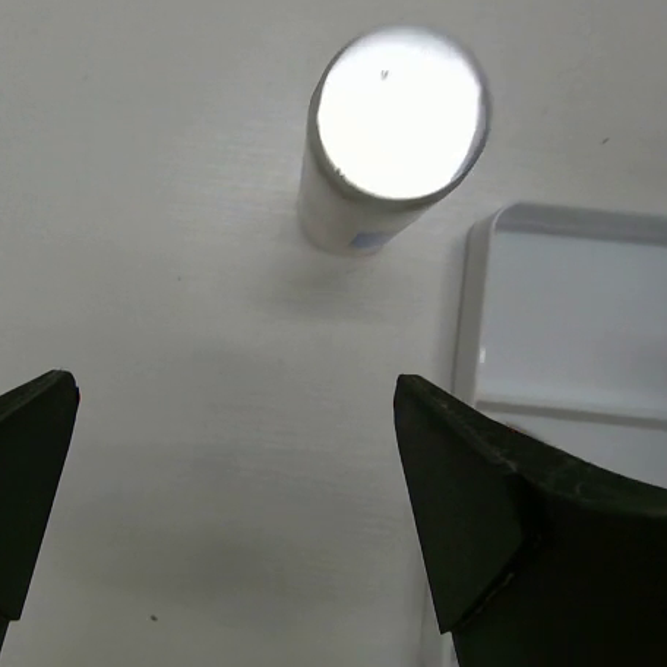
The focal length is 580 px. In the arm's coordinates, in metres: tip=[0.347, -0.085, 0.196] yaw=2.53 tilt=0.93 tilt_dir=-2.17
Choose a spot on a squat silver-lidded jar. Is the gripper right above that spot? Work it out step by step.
Squat silver-lidded jar: pixel (401, 107)
Where the gripper would land: (249, 364)
Error right in the image ≈ 0.052 m
Error up in the image ≈ 0.086 m
Image right, in the arm's axes = (cos(yaw), sin(yaw)) = (cos(2.53), sin(2.53)) = (-0.819, 0.574)
Image up, in the arm's axes = (-sin(yaw), cos(yaw)) = (-0.574, -0.819)
Move = error right · image right + error up · image up = 0.052 · (-0.819, 0.574) + 0.086 · (-0.574, -0.819) = (-0.092, -0.041) m
New position = tip + move = (0.347, -0.085) + (-0.092, -0.041) = (0.255, -0.126) m
Length of the move = √((-0.092)² + (-0.041)²) = 0.101 m
Lined up (within 0.02 m)? 0.101 ≥ 0.02, so no
